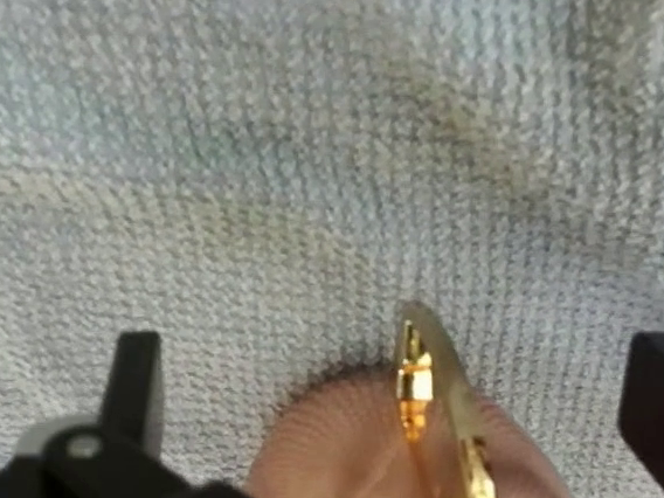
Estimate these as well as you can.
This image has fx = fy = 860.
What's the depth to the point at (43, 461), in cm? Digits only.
10.8
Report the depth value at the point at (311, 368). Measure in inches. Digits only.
9.1
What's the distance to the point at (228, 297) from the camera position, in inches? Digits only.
8.5
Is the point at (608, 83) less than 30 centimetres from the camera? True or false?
true
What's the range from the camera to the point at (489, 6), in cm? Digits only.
17.8
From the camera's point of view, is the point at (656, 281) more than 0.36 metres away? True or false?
false
